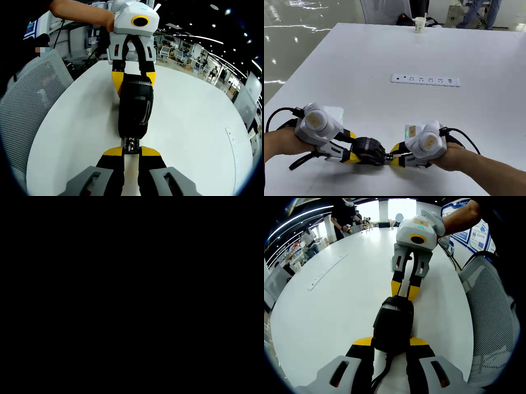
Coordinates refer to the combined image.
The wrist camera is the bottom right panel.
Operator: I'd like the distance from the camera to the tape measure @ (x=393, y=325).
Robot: Approximately 8.5cm.
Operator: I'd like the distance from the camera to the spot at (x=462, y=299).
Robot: Approximately 21.8cm.
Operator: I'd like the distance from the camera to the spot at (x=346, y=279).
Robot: Approximately 26.4cm.
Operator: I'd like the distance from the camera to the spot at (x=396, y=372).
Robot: Approximately 11.4cm.
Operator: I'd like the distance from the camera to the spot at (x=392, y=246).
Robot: Approximately 46.6cm.
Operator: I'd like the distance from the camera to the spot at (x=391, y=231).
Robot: Approximately 90.2cm.
